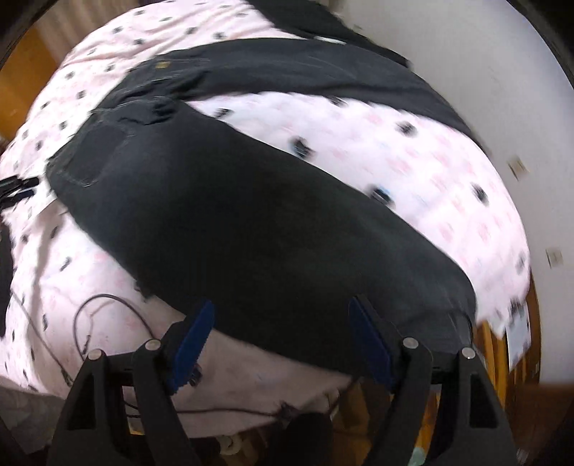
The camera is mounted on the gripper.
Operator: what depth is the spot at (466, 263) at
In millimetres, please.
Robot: 218 millimetres
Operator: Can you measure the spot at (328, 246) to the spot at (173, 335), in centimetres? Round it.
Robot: 17 centimetres
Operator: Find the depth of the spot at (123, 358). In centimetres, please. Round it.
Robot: 6 centimetres
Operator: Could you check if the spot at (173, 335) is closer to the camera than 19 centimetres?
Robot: Yes
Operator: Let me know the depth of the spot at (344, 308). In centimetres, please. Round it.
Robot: 19 centimetres
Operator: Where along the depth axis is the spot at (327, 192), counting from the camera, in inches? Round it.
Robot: 9 inches
